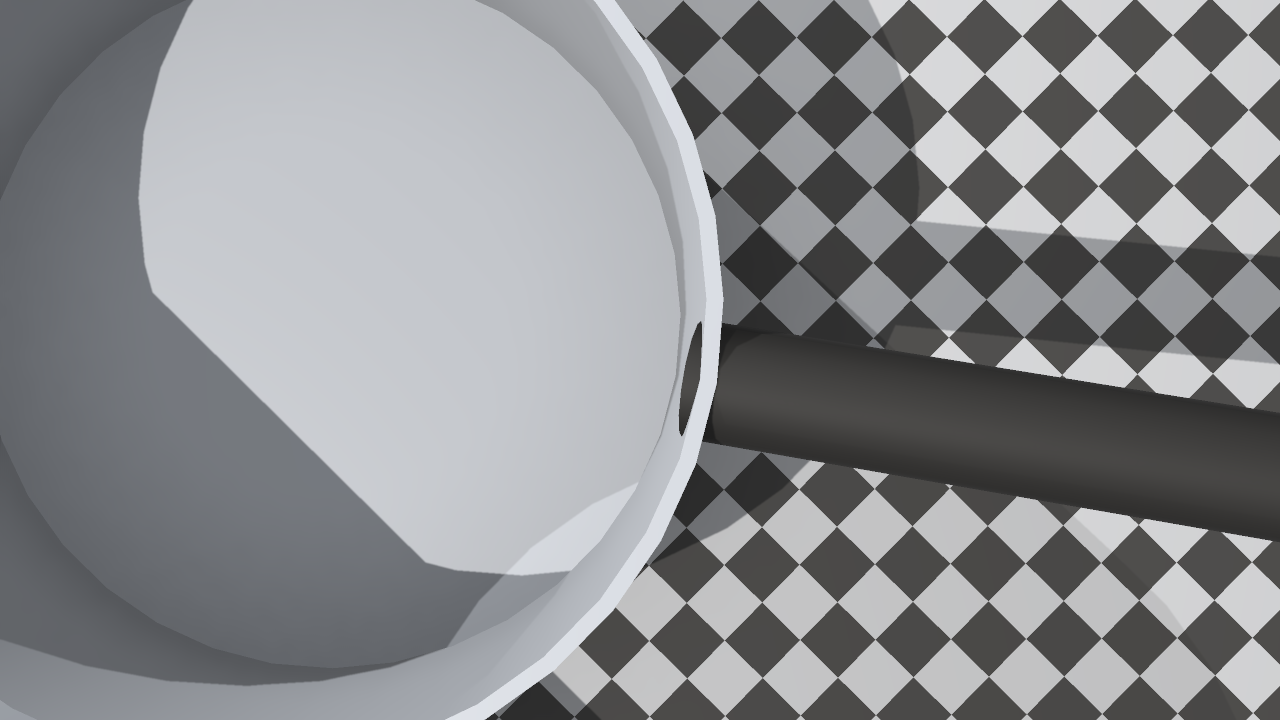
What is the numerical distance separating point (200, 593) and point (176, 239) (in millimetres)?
80

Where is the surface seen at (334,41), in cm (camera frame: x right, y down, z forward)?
(-6.9, -7.2, 41.0)

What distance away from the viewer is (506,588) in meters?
0.409

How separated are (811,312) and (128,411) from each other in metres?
0.157

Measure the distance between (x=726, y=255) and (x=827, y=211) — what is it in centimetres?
2.5

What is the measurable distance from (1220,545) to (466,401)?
0.175 meters

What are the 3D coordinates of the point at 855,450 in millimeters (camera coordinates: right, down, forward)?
(38, 16, 317)

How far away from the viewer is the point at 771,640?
0.413 metres

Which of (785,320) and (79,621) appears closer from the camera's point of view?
(79,621)

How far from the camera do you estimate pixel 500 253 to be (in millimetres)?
410

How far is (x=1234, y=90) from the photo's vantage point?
0.414 m

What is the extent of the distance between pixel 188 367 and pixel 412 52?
0.288ft

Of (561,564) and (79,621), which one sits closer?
(79,621)

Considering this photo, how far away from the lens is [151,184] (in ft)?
1.345

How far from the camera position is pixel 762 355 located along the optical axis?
1.048ft

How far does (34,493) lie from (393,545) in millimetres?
82

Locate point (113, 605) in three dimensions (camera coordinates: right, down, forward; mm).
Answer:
(-117, 55, 402)

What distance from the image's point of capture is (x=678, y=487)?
31.9cm

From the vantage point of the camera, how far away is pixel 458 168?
1.345 feet

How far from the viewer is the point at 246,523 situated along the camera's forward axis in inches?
16.12

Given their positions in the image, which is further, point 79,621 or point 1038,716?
point 1038,716
